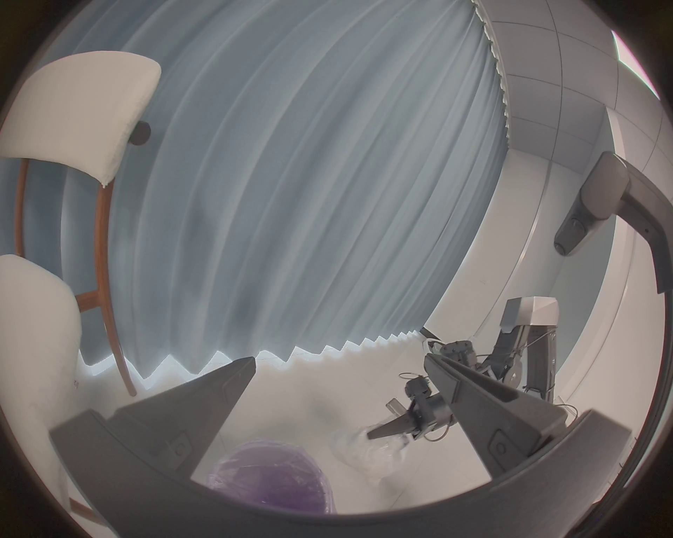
How far off is the spot at pixel column 308, row 271 from whoever took this picture?
Answer:
~64 cm
What's the straight distance from the spot at pixel column 308, row 271 over to the spot at pixel column 437, row 290?
Answer:
~141 cm
Is the spot at pixel column 437, row 290 further away from the camera than the spot at pixel column 269, row 316?
Answer:
yep
Between the spot at pixel column 290, row 247 and the spot at pixel column 361, row 317, what's closest to the camera?
Answer:
the spot at pixel column 290, row 247
How far into the scene is the spot at pixel column 271, row 426, counting from the camera?
Answer:
~50 cm
